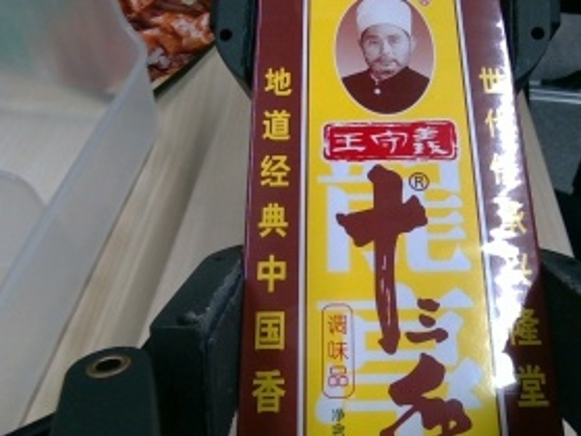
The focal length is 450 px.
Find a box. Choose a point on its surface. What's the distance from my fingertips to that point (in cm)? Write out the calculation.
Where the fingertips would meet: at (387, 279), depth ≈ 11.4 cm
Box: at (399, 385), depth ≈ 7.6 cm
Forward = object depth - fingertip depth = 7.6 - 11.4 = -3.8 cm
Right of the fingertips ≈ -0.1 cm
Down from the fingertips ≈ 1.5 cm
Distance = √(forward² + right² + down²) = √((-3.8)² + (-0.1)² + 1.5²) = 4.1 cm
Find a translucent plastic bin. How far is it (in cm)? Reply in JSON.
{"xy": [32, 109], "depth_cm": 26.0}
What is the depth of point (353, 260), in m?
0.082
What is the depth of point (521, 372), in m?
0.077
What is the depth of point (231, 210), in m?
0.226
